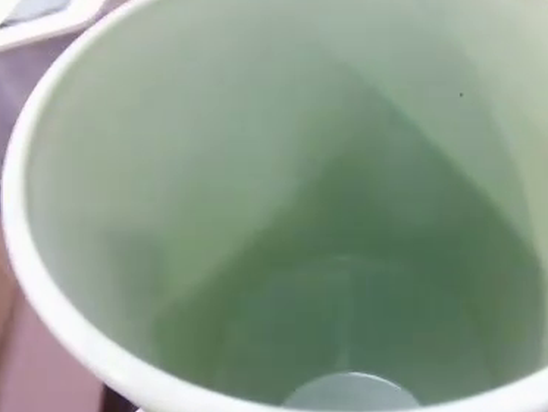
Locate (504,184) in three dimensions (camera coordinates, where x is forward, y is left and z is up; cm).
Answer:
(11.2, -5.2, 0.4)

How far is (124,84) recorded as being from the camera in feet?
0.322

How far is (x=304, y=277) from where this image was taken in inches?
6.04

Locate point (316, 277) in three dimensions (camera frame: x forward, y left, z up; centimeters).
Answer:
(15.4, -1.2, -2.1)

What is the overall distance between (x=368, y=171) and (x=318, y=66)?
31mm

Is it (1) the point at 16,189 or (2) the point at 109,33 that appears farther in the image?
(2) the point at 109,33

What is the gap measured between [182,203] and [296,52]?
0.141 feet

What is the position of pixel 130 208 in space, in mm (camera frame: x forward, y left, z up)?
(105, 29, -1)

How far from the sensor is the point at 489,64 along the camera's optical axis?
105mm

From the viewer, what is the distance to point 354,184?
0.452ft

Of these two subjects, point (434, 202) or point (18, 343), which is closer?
point (434, 202)

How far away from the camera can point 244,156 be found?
12.7 centimetres

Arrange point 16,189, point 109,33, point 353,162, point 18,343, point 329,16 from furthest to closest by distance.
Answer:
point 18,343 > point 353,162 > point 329,16 > point 109,33 > point 16,189

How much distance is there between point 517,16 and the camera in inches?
3.73

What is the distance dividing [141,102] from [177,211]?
0.027 m

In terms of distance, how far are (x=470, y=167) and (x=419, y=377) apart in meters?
0.071

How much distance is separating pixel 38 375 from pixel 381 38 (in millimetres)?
496

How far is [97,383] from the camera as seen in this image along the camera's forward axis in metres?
0.470

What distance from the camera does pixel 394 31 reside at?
11.3cm

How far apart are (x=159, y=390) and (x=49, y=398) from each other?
0.489m

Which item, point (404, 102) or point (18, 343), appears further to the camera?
point (18, 343)

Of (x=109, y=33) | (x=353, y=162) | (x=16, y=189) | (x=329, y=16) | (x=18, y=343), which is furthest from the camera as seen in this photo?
(x=18, y=343)

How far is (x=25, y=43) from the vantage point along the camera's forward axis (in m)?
1.079
